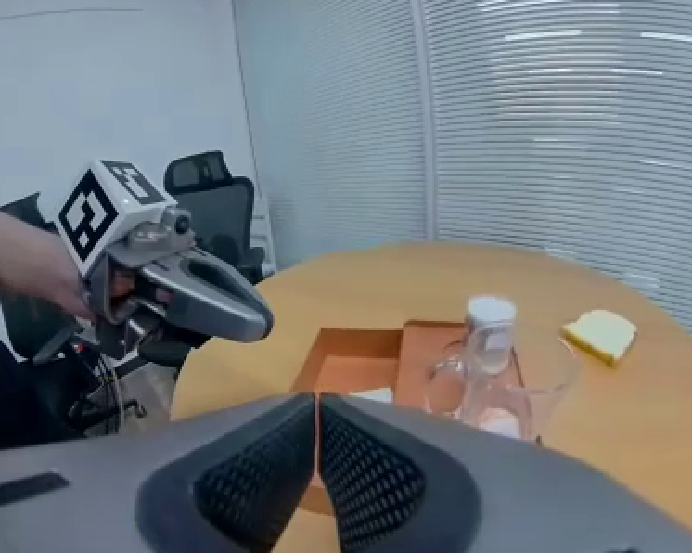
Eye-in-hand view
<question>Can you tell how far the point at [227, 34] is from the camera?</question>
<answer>Somewhere near 133.7 cm.</answer>
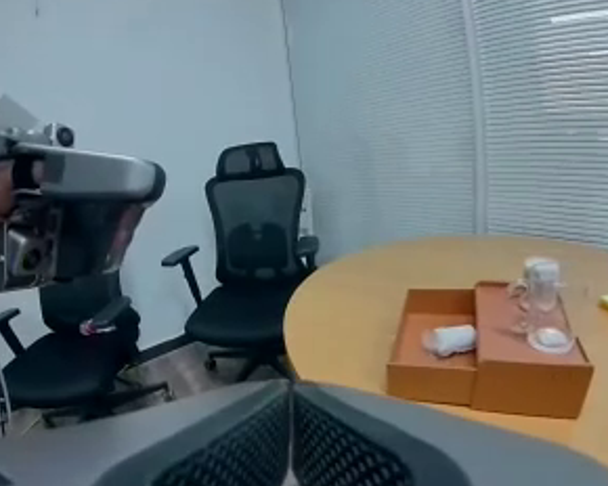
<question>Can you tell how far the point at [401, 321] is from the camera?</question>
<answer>Somewhere near 51.6 cm.</answer>
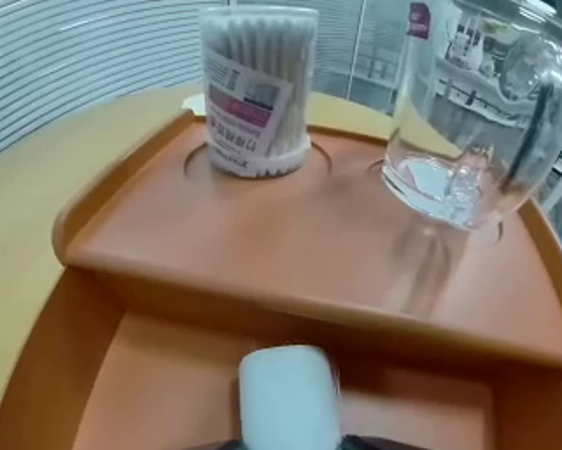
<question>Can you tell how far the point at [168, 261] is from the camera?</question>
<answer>Somewhere near 9.8 cm.</answer>
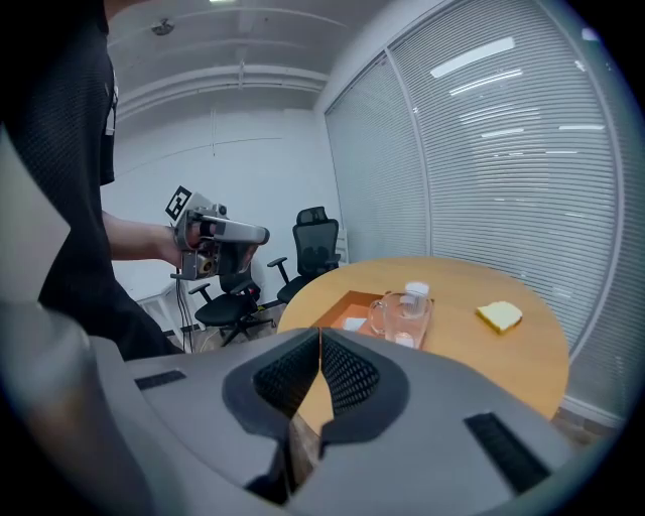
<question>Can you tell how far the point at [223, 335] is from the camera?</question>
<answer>Somewhere near 145.2 cm.</answer>
